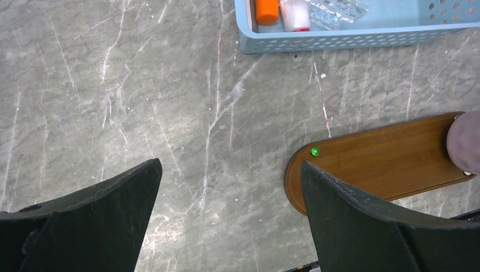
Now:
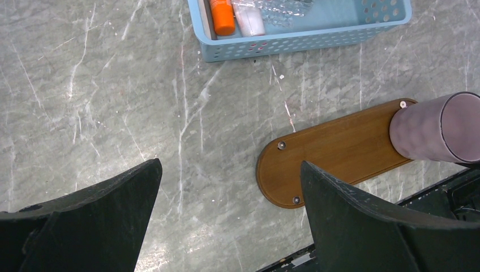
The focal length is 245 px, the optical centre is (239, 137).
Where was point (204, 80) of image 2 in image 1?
[240, 72]
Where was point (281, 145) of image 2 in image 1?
[315, 151]
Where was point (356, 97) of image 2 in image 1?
[404, 104]
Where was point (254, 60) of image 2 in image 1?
[295, 55]
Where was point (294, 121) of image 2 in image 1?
[330, 125]
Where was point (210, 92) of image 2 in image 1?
[244, 86]
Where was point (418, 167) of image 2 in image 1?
[463, 189]
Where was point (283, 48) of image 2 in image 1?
[329, 45]
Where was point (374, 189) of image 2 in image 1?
[409, 207]
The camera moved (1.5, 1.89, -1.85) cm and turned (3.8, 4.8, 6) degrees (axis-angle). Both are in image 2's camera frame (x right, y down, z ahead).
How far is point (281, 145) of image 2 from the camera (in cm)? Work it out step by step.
In image 1: (315, 151)
Lens distortion: small
Without the rotation = (315, 151) rotated by (-3.8, -4.8, -6) degrees = (295, 160)
Parallax in y = 160 − 145 = 15 px
Pixels from centre = 160 − 137 = 23 px
Depth = (focal length × move down − pixels from centre × move ahead) ÷ parallax = (245 × 1.89 − 23 × (-1.85)) ÷ 15 = (463.05 − (-42.55)) ÷ 15 = 505.6 ÷ 15 = 33.7 cm
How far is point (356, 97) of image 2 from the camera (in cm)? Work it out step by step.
In image 1: (404, 104)
Lens distortion: small
Without the rotation = (404, 104) rotated by (-3.8, -4.8, -6) degrees = (371, 107)
Parallax in x = 371 − 356 = 15 px
Pixels from centre = 371 − 239 = 132 px
Depth = (focal length × move right − pixels from centre × move ahead) ÷ parallax = (245 × 1.5 − 132 × (-1.85)) ÷ 15 = (367.5 − (-244.2)) ÷ 15 = 611.7 ÷ 15 = 40.8 cm
